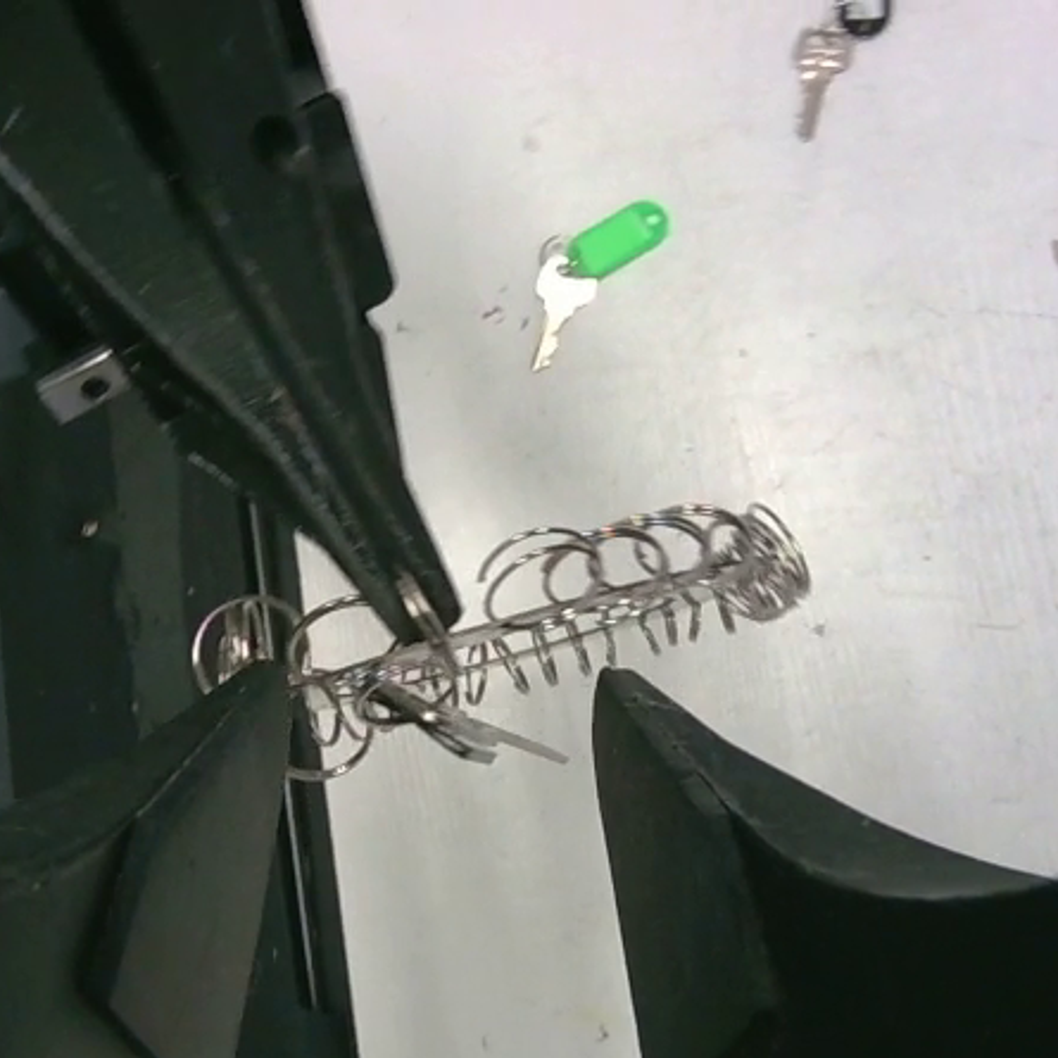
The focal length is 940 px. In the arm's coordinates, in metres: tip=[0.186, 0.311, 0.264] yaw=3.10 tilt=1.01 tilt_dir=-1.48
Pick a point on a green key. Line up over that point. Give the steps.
Green key: at (624, 236)
Going straight down, the gripper lands at: (458, 685)
Gap right in the image ≈ 0.026 m
Gap up in the image ≈ 0.200 m
Image right, in the arm's axes = (cos(yaw), sin(yaw)) = (cos(3.10), sin(3.10)) = (-0.999, 0.042)
Image up, in the arm's axes = (-sin(yaw), cos(yaw)) = (-0.042, -0.999)
Move = gap right * image right + gap up * image up = 0.026 * (-0.999, 0.042) + 0.200 * (-0.042, -0.999) = (-0.034, -0.199) m
Goal = tip + move = (0.186, 0.311) + (-0.034, -0.199) = (0.152, 0.112) m
Distance to move = sqrt((-0.034)^2 + (-0.199)^2) = 0.202 m
Lined up already (within 0.02 m)? 0.202 >= 0.02, so no
